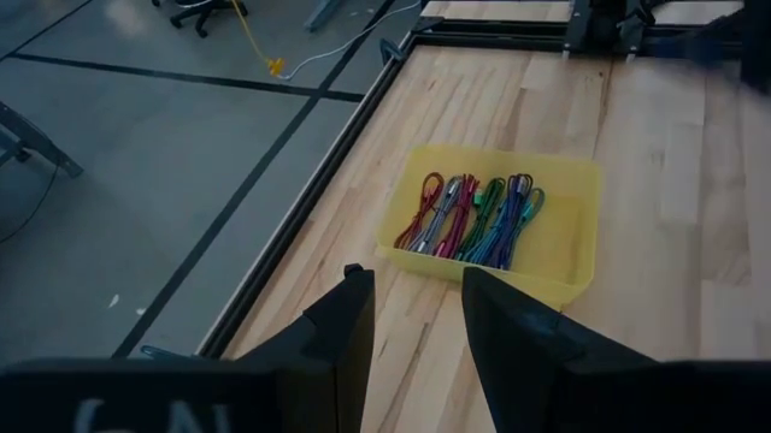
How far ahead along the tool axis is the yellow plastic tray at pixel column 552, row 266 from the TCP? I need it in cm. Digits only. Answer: 35.6
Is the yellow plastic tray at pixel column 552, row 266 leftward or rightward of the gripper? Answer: right
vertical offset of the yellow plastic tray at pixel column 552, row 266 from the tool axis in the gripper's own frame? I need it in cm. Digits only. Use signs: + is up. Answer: -17.2
